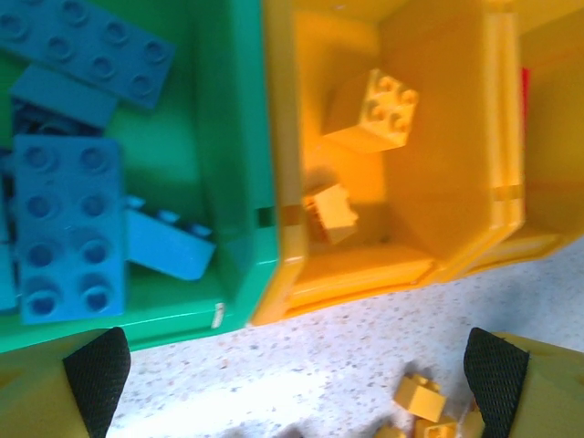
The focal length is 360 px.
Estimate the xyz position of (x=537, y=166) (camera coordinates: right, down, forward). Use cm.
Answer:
(18.3, -3.9, 26.2)

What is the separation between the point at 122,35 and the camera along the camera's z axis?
151 mm

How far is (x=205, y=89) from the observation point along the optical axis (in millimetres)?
159

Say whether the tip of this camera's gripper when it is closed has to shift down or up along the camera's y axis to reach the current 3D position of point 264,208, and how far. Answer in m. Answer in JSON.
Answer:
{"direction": "up", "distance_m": 0.038}

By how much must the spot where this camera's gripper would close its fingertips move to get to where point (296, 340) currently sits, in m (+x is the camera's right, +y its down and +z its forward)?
(0.001, 0.041, 0.125)

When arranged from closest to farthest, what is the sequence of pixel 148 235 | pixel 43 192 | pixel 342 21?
pixel 43 192
pixel 148 235
pixel 342 21

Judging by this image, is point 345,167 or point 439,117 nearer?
point 439,117

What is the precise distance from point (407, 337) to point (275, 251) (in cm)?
17.5

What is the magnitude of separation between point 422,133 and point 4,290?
0.211m

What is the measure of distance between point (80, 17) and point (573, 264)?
426 millimetres

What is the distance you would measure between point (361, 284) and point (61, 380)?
0.482ft

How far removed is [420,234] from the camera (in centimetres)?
21.6

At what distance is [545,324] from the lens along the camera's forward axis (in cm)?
32.4

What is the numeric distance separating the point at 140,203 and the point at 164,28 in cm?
9.1

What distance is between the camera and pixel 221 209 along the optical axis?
0.154m

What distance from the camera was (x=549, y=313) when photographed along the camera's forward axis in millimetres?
326

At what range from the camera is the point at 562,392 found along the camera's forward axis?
0.061 metres

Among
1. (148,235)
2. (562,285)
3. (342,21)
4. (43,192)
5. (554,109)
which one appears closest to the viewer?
(43,192)

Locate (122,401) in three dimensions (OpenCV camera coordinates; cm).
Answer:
(-8.6, 9.3, 17.9)

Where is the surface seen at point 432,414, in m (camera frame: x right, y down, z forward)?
(0.099, 0.139, 0.248)

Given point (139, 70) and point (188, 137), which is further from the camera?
point (188, 137)

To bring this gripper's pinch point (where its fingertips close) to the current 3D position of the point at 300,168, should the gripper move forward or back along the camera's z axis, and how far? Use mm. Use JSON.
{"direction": "forward", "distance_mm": 33}

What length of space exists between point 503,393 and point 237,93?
0.369 feet

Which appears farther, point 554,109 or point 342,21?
point 554,109

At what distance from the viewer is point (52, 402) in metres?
0.066

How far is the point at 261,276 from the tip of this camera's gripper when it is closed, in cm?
4.2

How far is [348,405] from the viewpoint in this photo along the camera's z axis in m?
0.237
